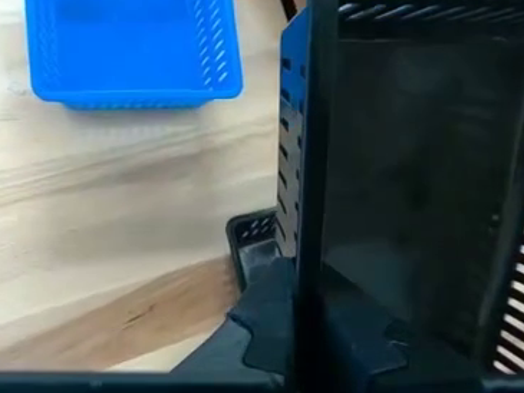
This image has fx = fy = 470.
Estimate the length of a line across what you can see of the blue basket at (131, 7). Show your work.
True size ≈ 11.5 cm
Opposite edges: (26, 24), (234, 20)
Size in pixels = √((234 - 26)² + (24 - 20)²) = 208 px
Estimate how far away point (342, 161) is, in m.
0.173
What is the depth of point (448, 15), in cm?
14.5
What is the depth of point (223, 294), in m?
0.313
